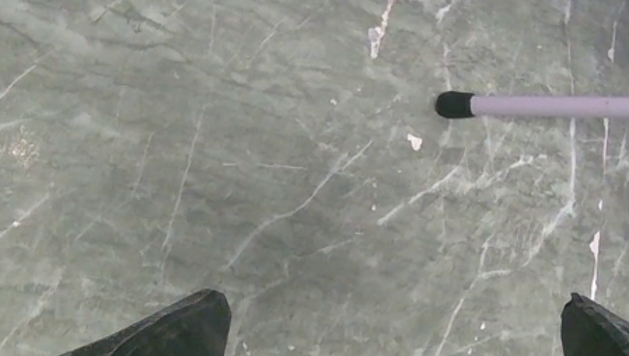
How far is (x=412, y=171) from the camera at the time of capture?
415 millimetres

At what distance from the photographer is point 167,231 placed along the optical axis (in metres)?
0.344

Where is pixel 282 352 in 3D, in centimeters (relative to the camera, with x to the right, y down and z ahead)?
(-1.8, 9.9, 34.5)

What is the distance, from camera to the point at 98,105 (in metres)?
0.353

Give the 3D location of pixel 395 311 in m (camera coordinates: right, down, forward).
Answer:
(0.052, 0.085, 0.377)

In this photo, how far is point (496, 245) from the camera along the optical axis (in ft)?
1.386

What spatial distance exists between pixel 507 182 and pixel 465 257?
0.074 m

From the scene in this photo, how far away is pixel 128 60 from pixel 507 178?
269 mm

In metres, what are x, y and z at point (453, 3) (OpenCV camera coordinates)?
(0.110, -0.137, 0.479)

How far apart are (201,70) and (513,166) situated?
23.5 centimetres

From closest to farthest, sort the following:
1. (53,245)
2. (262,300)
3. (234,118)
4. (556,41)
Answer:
(53,245) < (262,300) < (234,118) < (556,41)

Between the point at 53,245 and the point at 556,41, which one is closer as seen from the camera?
the point at 53,245

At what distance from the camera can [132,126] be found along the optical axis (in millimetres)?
356

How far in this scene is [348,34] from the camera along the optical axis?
431 mm

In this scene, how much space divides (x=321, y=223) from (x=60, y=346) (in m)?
0.154

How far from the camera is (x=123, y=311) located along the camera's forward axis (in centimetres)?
32.3

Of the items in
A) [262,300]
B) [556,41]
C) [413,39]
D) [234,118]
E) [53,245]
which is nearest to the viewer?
[53,245]

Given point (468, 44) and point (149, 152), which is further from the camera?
point (468, 44)

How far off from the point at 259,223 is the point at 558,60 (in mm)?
309

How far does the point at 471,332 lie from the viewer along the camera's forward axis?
39.3 centimetres

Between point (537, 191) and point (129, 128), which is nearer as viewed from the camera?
point (129, 128)

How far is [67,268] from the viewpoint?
321 millimetres

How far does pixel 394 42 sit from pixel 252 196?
0.535 ft
